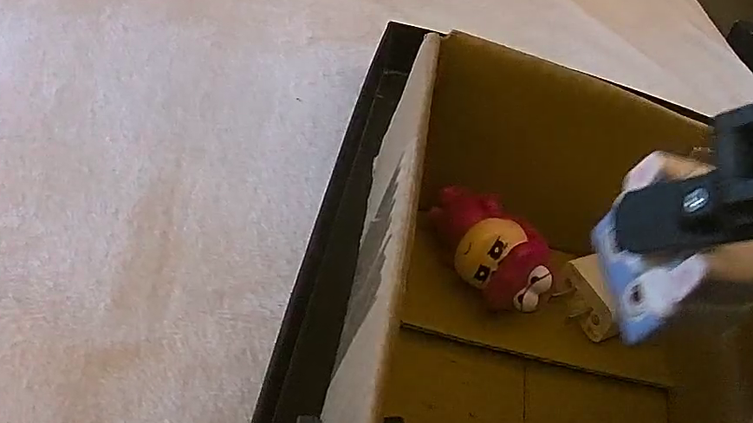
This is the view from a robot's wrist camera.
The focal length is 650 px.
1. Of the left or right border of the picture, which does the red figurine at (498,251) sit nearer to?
right
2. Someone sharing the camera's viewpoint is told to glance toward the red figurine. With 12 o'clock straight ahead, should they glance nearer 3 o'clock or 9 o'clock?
3 o'clock
